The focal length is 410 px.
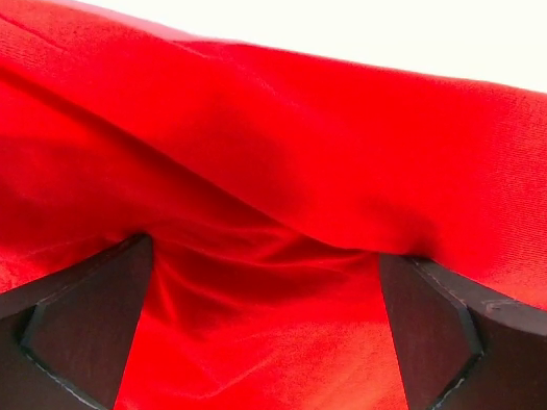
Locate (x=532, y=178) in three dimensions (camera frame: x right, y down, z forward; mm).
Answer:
(78, -8, 121)

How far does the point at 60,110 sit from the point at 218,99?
47mm

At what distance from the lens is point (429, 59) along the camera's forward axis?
115 mm

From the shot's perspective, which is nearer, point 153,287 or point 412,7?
point 412,7

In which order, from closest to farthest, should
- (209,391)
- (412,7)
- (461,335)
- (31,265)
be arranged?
(461,335) → (412,7) → (31,265) → (209,391)

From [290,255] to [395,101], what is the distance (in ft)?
0.196

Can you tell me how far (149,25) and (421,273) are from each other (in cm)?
9.8

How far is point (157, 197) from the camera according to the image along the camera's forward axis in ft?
0.430

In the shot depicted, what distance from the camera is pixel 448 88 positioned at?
0.114 m

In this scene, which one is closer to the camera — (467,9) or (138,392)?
(467,9)

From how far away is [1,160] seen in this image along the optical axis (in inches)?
4.96

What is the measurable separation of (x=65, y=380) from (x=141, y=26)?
91 mm

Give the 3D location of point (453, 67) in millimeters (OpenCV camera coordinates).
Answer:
(52, -40, 116)

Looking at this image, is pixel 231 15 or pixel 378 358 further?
pixel 378 358

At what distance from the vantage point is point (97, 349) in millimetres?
109

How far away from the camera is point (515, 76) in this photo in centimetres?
11.8

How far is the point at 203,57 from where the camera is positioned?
0.366ft

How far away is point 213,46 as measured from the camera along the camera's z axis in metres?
0.112

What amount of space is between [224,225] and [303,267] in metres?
0.032

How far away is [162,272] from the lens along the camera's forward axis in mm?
147

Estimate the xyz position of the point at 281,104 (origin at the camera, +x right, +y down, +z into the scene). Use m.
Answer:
(0.002, -0.029, 0.116)

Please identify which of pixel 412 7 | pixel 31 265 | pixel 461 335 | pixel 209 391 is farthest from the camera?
pixel 209 391

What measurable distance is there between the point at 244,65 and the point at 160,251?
7.2 cm
